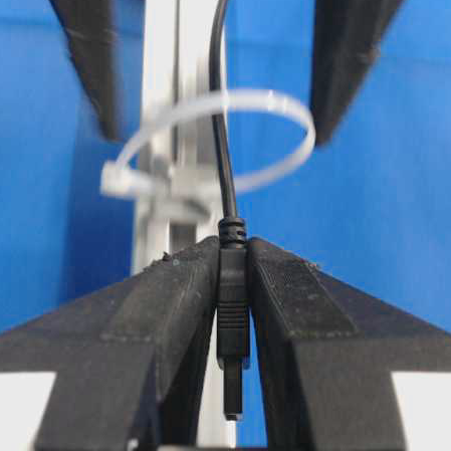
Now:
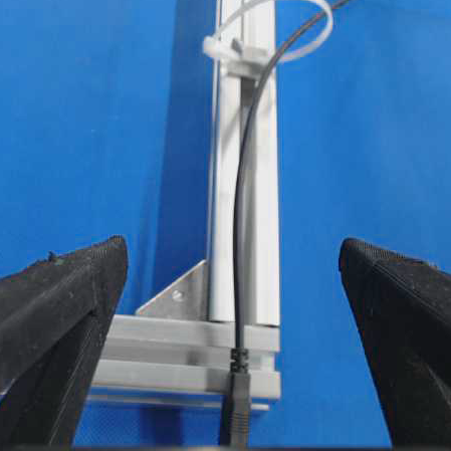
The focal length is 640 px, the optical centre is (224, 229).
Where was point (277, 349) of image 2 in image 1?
out of view
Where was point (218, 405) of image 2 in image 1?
out of view
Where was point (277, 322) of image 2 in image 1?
out of view
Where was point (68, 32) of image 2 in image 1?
out of view
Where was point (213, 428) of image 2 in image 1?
out of view
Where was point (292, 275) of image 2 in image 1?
out of view
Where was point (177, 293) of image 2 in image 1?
out of view
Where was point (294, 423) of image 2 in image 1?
out of view
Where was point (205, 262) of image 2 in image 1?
out of view
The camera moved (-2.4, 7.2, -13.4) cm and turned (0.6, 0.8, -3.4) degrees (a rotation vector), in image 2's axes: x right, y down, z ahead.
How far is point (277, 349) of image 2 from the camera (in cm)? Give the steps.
In image 1: out of view, so can't triangulate
Estimated depth ≈ 26.1 cm
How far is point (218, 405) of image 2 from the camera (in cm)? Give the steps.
In image 1: out of view, so can't triangulate
Estimated depth ≈ 26.4 cm
